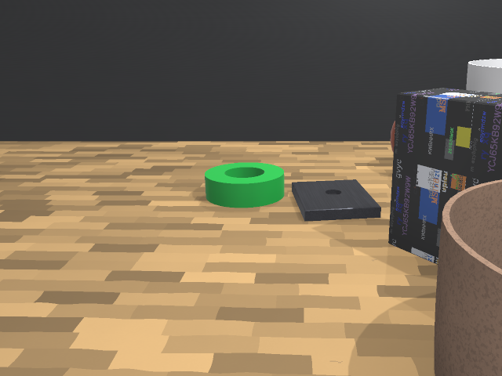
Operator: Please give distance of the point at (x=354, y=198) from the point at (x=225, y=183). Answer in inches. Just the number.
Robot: 4
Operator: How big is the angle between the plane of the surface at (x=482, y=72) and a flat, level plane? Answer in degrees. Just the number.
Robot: 89
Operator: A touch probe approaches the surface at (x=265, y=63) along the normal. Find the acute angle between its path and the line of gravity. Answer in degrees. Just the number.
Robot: 90
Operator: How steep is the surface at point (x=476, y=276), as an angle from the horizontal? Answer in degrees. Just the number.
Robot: 90
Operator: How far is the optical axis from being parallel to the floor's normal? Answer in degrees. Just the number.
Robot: 73
